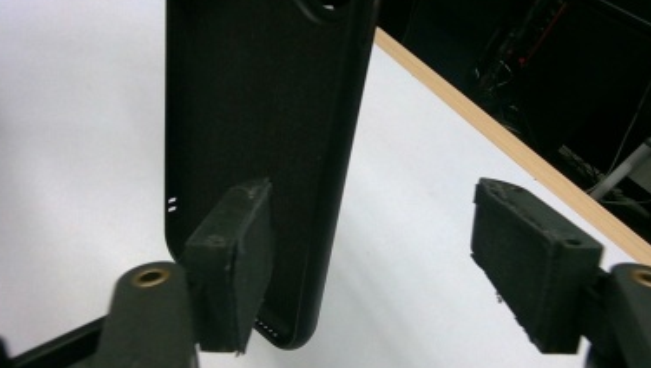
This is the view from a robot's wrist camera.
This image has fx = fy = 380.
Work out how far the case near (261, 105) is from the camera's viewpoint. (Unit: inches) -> 4.6 in.
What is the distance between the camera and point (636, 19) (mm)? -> 820 mm.
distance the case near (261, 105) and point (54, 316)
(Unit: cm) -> 14.6 cm.
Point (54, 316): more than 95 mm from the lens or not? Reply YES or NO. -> YES.
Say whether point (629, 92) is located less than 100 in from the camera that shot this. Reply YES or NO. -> YES.
